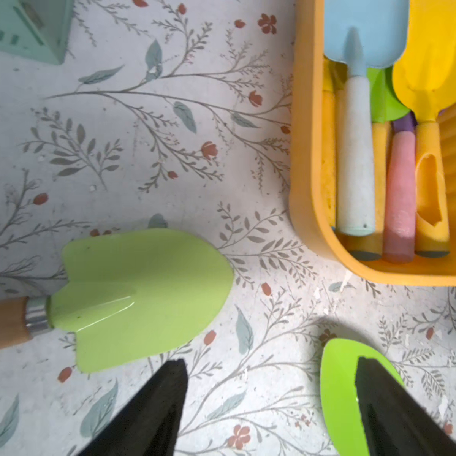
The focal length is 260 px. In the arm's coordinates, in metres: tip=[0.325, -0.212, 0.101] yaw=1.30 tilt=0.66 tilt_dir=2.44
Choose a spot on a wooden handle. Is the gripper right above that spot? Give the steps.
Wooden handle: pixel (0, 315)
Where the gripper would land: (228, 321)
Gap right in the image ≈ -0.116 m
Gap up in the image ≈ 0.014 m
Image right, in the arm's axes = (cos(yaw), sin(yaw)) = (cos(1.30), sin(1.30)) = (0.267, 0.964)
Image up, in the arm's axes = (-sin(yaw), cos(yaw)) = (-0.964, 0.267)
Move = gap right · image right + gap up · image up = -0.116 · (0.267, 0.964) + 0.014 · (-0.964, 0.267) = (-0.044, -0.108) m
Target = tip + move = (0.325, -0.212) + (-0.044, -0.108) = (0.281, -0.320) m
Distance to move = √((-0.044)² + (-0.108)²) = 0.117 m
Lined up (within 0.02 m)? 0.117 ≥ 0.02, so no
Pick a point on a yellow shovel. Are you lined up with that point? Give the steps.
Yellow shovel: pixel (434, 72)
Where the gripper would land: (228, 321)
Gap right in the image ≈ 0.165 m
Gap up in the image ≈ 0.187 m
Image right, in the arm's axes = (cos(yaw), sin(yaw)) = (cos(1.30), sin(1.30)) = (0.267, 0.964)
Image up, in the arm's axes = (-sin(yaw), cos(yaw)) = (-0.964, 0.267)
Move = gap right · image right + gap up · image up = 0.165 · (0.267, 0.964) + 0.187 · (-0.964, 0.267) = (-0.136, 0.209) m
Target = tip + move = (0.325, -0.212) + (-0.136, 0.209) = (0.189, -0.003) m
Distance to move = √((-0.136)² + 0.209²) = 0.249 m
Lined up (within 0.02 m)? 0.249 ≥ 0.02, so no
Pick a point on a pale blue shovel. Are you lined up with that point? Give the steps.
Pale blue shovel: pixel (365, 26)
Where the gripper would land: (228, 321)
Gap right in the image ≈ 0.093 m
Gap up in the image ≈ 0.202 m
Image right, in the arm's axes = (cos(yaw), sin(yaw)) = (cos(1.30), sin(1.30)) = (0.267, 0.964)
Image up, in the arm's axes = (-sin(yaw), cos(yaw)) = (-0.964, 0.267)
Move = gap right · image right + gap up · image up = 0.093 · (0.267, 0.964) + 0.202 · (-0.964, 0.267) = (-0.170, 0.144) m
Target = tip + move = (0.325, -0.212) + (-0.170, 0.144) = (0.155, -0.068) m
Distance to move = √((-0.170)² + 0.144²) = 0.223 m
Lined up (within 0.02 m)? 0.223 ≥ 0.02, so no
